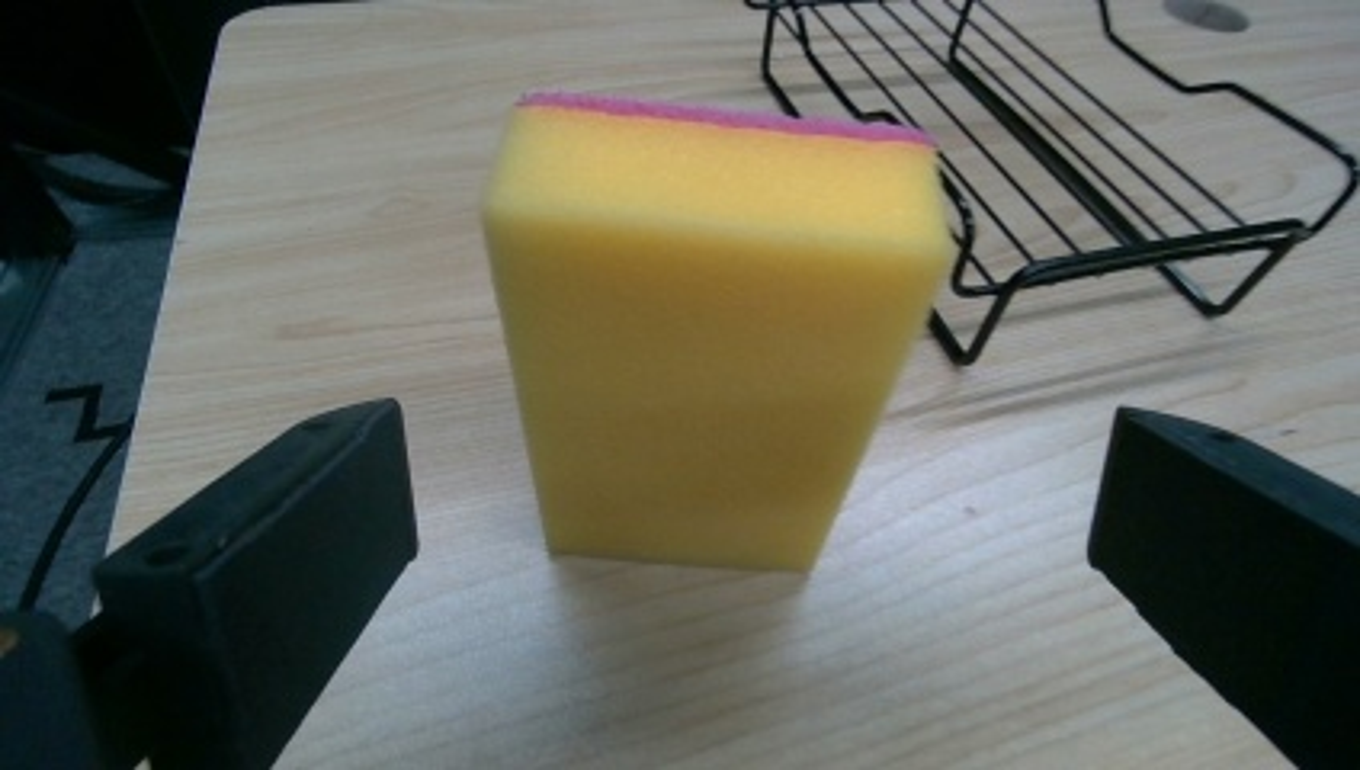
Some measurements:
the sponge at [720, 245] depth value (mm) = 103
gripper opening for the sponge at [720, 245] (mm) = 68
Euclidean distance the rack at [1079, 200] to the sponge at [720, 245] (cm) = 26
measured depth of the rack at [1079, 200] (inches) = 12
